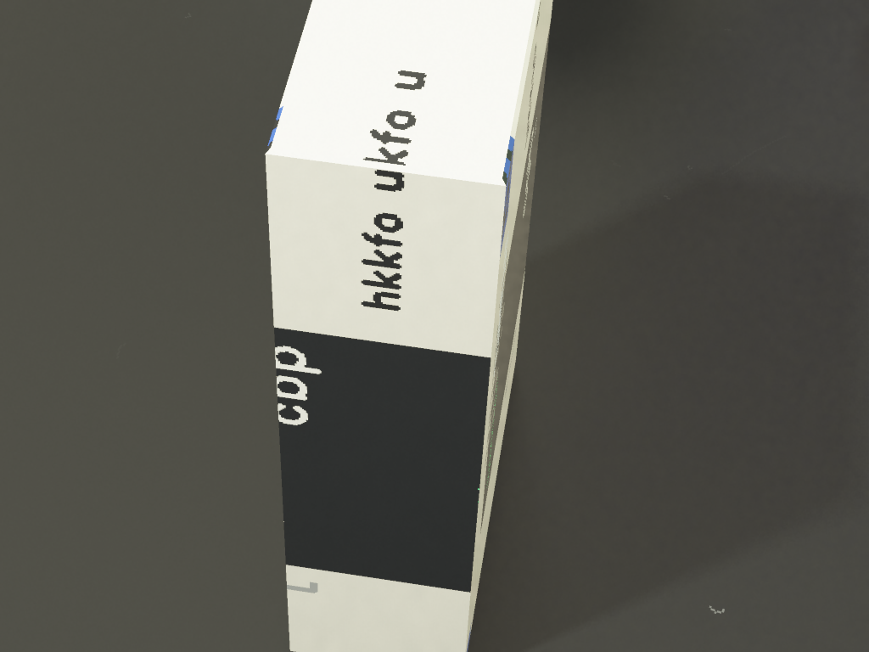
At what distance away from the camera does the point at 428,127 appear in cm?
31.5

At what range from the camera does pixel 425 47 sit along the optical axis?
32.9 centimetres

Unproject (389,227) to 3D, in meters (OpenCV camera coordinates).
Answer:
(-0.008, -0.017, 0.320)

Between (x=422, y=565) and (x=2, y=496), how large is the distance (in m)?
0.120

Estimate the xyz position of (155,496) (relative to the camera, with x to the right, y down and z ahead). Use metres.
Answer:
(-0.068, 0.042, 0.460)

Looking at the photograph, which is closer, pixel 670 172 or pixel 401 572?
pixel 401 572

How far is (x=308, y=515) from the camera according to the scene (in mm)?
389

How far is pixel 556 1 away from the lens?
587mm

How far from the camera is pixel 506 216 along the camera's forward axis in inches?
12.76

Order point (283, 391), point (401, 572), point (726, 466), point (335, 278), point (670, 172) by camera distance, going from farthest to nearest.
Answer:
1. point (670, 172)
2. point (726, 466)
3. point (401, 572)
4. point (283, 391)
5. point (335, 278)

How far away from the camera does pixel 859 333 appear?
502 mm

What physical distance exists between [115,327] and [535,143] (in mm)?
138

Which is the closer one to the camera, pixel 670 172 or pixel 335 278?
pixel 335 278

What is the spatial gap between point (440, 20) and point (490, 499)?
0.477 feet

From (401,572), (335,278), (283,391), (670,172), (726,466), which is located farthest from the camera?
(670,172)

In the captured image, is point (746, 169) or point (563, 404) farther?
point (746, 169)

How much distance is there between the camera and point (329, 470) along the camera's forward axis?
376 millimetres

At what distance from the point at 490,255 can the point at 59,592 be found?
0.172 meters

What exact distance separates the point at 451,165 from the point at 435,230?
1.4cm

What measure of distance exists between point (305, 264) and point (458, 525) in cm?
7.9

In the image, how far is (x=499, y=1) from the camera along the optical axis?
0.337 metres

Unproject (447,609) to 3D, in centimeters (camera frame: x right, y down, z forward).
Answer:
(0.3, 6.2, 40.8)

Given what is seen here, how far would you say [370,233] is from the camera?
32.2 cm
